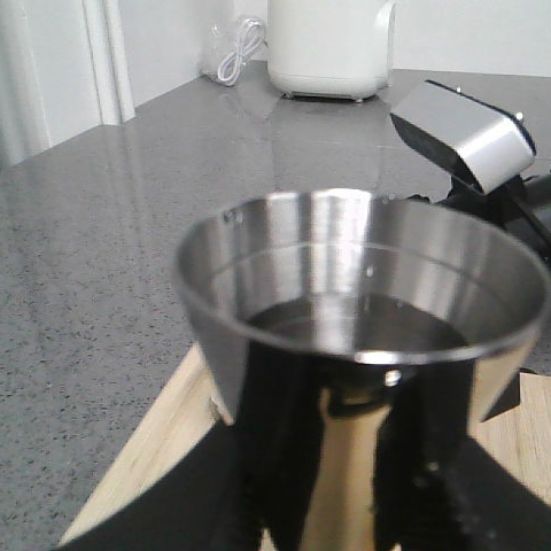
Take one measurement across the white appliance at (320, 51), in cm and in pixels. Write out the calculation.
Physical span ~ 20.3 cm
Opposite edges: (268, 51), (390, 51)
Apparent span = 390 - 268 = 122 px
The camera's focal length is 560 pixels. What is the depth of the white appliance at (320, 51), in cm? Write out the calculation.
Depth = focal length * physical span / apparent span = 560 * 20.3 / 122 = 93.2 cm
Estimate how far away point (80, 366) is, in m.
0.331
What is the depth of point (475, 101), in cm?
22.4
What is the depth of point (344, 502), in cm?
6.6
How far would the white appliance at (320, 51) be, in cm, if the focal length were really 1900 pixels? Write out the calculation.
Depth = focal length * physical span / apparent span = 1900 * 20.3 / 122 = 316.1 cm
